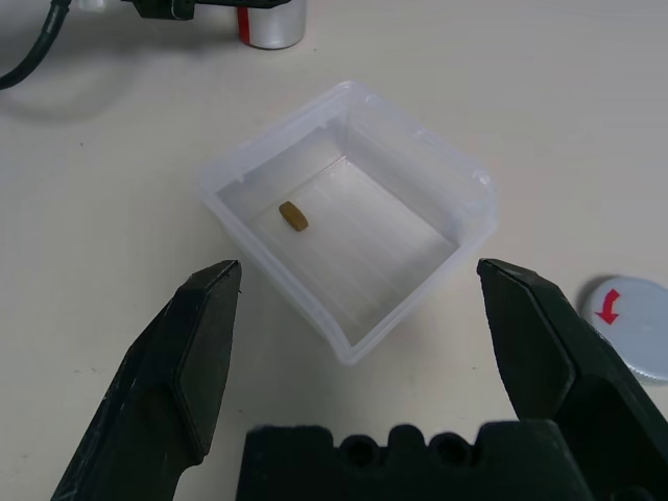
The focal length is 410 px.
The picture puts the spot at pixel (125, 381) at a depth of 7.8 cm.
Checking the spot at pixel (515, 398) against the spot at pixel (626, 434), the farther from the camera turns out to be the spot at pixel (515, 398).
Measured from the camera, the spot at pixel (561, 346) is 8.1 cm away.
The spot at pixel (151, 390) has a depth from the camera of 7.8 cm.
The Euclidean distance from the spot at pixel (137, 397) to the spot at pixel (561, 346) measures 8.2 cm.
The camera is separated from the spot at pixel (130, 443) by 7.0 cm.
The distance between the camera and the spot at pixel (137, 397) comes out to 7.5 cm.
